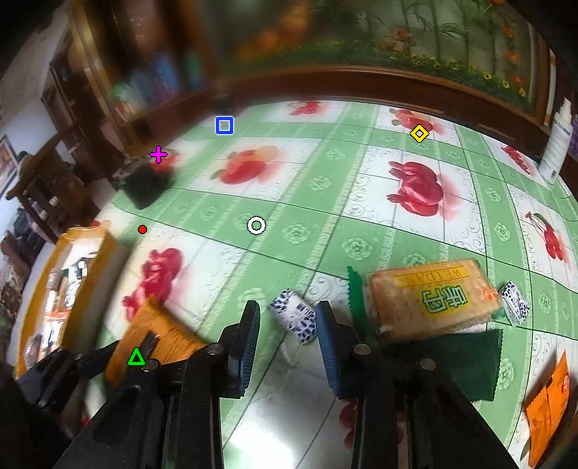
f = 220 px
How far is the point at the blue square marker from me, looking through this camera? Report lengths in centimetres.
38.5

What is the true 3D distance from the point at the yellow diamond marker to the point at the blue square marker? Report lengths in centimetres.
35.6

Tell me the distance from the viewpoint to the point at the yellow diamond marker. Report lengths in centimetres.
24.9

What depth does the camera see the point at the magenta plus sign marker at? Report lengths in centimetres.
35.8

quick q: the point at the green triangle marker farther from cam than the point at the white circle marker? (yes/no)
No

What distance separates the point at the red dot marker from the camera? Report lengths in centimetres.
23.6

